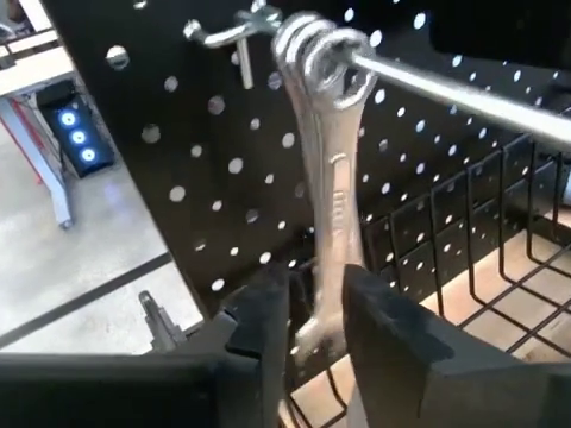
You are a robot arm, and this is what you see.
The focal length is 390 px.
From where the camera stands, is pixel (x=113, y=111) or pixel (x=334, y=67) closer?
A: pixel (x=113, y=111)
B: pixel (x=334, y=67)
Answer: B
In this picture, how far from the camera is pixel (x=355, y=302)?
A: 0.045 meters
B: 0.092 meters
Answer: B
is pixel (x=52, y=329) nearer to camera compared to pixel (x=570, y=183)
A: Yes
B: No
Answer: B
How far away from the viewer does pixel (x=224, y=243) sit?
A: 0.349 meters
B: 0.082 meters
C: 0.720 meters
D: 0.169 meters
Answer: D
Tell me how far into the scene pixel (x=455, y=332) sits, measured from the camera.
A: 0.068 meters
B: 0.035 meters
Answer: A
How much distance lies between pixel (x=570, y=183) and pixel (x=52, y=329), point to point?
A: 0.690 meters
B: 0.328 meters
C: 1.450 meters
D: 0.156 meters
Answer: C
